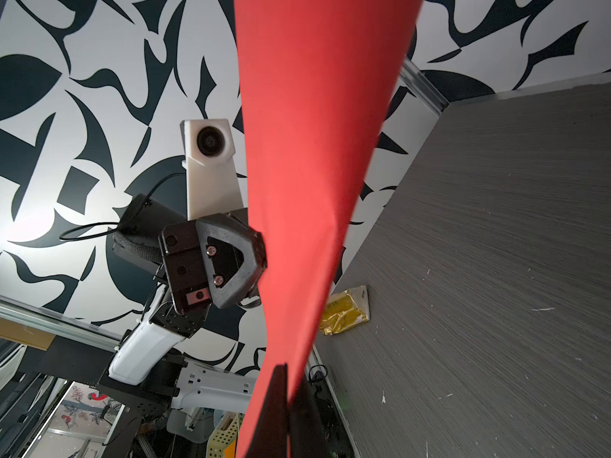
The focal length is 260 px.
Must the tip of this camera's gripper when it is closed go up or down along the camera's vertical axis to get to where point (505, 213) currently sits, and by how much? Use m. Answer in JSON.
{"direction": "up", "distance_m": 0.076}

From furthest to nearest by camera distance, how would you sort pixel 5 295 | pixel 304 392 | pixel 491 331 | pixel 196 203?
pixel 5 295
pixel 491 331
pixel 196 203
pixel 304 392

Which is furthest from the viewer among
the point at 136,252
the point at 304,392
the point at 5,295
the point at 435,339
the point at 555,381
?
the point at 5,295

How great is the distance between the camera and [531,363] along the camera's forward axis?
345mm

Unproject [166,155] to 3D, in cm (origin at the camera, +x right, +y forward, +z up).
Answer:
(-34.3, 61.6, 16.9)

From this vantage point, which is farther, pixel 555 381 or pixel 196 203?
pixel 555 381

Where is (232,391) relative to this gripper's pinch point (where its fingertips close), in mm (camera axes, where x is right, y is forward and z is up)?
(-133, 372, -228)

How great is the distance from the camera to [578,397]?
30.1cm

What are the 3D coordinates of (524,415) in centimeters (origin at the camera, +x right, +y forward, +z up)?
(27.1, 32.9, -21.5)

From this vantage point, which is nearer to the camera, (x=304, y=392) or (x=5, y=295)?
(x=304, y=392)

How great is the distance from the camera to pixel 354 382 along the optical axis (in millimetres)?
575

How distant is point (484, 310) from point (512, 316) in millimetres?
37

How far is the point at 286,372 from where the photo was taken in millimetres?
81

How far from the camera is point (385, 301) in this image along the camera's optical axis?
0.600m

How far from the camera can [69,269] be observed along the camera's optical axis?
2.053ft

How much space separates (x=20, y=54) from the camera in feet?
1.629

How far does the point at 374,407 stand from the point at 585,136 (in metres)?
0.551

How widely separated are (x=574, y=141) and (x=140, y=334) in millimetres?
698

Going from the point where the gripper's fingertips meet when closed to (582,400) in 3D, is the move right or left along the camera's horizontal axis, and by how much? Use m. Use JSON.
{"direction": "right", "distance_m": 0.310}

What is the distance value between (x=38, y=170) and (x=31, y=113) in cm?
11.3

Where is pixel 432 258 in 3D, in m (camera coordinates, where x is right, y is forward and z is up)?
(0.261, 0.544, -0.058)

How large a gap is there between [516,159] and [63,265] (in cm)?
102.6

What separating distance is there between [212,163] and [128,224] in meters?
0.108

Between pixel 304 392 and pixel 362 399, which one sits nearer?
pixel 304 392

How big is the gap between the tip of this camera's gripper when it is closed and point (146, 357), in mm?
365

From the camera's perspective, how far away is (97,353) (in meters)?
0.726

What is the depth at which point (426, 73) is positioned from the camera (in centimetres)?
68.7
